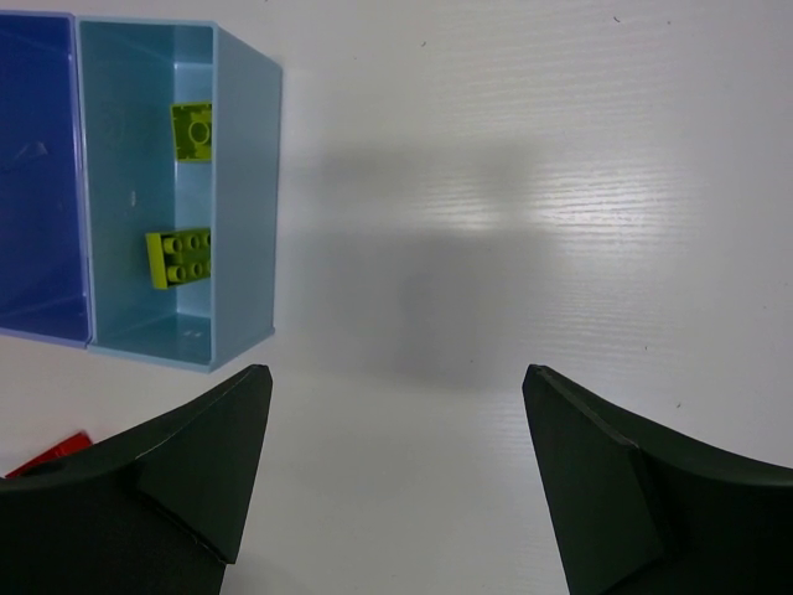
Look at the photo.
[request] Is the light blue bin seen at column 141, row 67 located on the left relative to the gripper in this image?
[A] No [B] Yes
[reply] [B]
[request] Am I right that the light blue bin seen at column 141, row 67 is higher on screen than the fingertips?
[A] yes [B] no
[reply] [A]
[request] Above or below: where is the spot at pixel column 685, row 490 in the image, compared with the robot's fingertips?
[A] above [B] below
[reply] [B]
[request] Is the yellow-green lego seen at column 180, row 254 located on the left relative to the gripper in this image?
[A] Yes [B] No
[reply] [A]
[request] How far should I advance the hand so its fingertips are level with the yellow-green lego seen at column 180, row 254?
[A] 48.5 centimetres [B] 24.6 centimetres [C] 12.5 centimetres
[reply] [C]
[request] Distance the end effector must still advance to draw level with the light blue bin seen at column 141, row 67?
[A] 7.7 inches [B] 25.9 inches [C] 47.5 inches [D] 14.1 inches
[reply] [A]
